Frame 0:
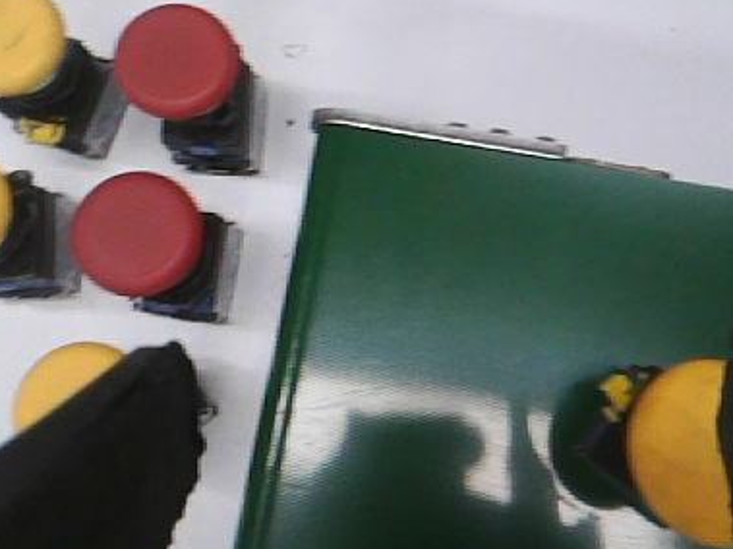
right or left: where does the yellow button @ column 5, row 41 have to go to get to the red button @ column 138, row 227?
right

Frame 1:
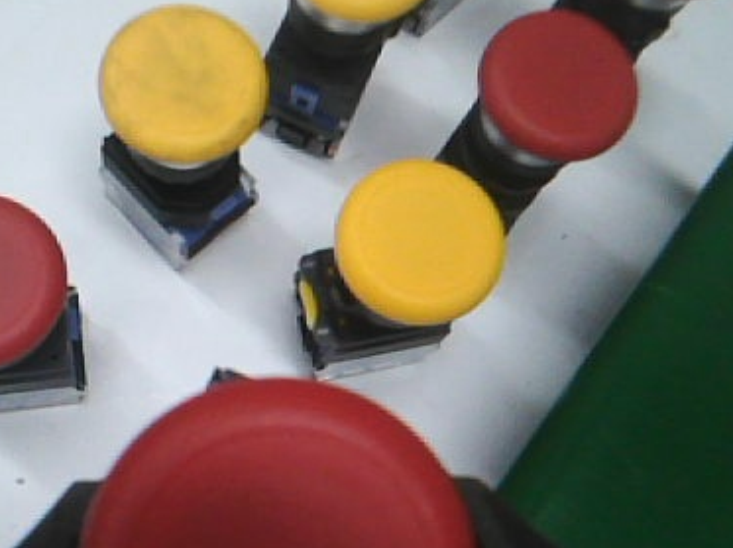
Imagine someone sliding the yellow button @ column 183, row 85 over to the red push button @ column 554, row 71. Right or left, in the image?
right

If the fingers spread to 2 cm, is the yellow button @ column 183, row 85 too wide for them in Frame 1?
yes

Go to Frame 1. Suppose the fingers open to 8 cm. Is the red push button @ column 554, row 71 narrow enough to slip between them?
yes

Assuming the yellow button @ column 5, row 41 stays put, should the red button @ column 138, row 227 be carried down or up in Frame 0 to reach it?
up

